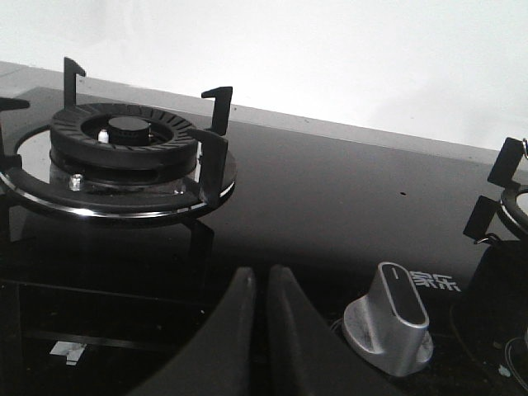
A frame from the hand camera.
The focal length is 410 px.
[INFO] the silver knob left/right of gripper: Right.
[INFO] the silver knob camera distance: 176 mm.
